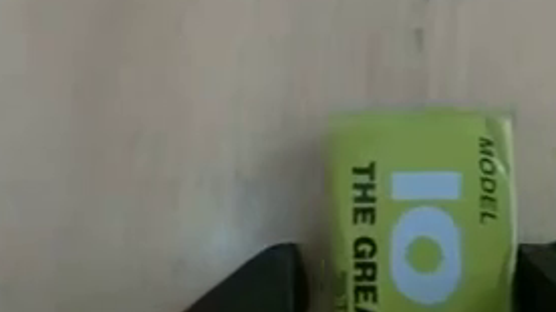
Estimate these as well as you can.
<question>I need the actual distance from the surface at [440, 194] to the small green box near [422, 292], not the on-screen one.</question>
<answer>1.4 cm</answer>
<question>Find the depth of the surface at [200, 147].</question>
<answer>10.8 cm</answer>
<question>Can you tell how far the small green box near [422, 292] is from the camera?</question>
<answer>9.0 cm</answer>
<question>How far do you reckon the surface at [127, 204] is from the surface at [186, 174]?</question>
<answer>1.0 cm</answer>
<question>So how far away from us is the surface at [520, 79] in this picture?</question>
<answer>10.3 cm</answer>
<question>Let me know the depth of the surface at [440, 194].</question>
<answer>9.1 cm</answer>
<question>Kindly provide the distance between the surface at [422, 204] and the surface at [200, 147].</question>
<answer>3.8 cm</answer>
